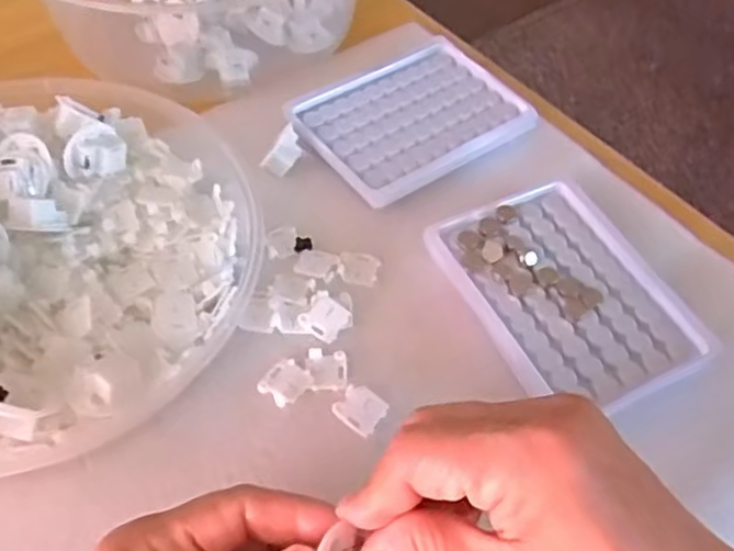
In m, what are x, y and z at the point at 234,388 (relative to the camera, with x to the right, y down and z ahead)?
(-0.062, 0.053, 0.340)

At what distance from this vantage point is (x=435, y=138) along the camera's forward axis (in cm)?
43.2

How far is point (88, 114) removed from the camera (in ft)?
1.258

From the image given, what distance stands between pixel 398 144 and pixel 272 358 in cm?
15.8

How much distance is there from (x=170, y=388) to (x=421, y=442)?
0.146 metres

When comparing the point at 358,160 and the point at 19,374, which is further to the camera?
the point at 358,160

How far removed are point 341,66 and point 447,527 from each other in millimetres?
346

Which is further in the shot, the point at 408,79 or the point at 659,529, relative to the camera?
the point at 408,79

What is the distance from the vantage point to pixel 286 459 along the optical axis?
32.0 centimetres

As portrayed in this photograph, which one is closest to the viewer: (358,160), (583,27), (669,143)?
(358,160)

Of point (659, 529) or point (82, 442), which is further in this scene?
point (82, 442)

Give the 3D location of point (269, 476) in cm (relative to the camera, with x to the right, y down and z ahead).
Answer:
(-4.3, 8.9, 31.7)

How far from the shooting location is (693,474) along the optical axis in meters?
0.324

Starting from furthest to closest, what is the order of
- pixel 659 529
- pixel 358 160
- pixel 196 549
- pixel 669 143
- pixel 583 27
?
pixel 583 27, pixel 669 143, pixel 358 160, pixel 196 549, pixel 659 529

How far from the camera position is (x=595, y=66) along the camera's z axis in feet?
5.726

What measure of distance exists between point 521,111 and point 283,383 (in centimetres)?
23.5

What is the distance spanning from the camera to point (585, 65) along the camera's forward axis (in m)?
1.744

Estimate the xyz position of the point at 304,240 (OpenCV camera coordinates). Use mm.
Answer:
(-34, -19, 391)

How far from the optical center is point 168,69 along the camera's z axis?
1.534 feet

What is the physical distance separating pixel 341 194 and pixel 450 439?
0.766ft

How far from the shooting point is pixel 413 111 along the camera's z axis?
1.470ft

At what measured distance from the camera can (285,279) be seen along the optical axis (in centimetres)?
37.4

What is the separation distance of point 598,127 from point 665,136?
0.505ft
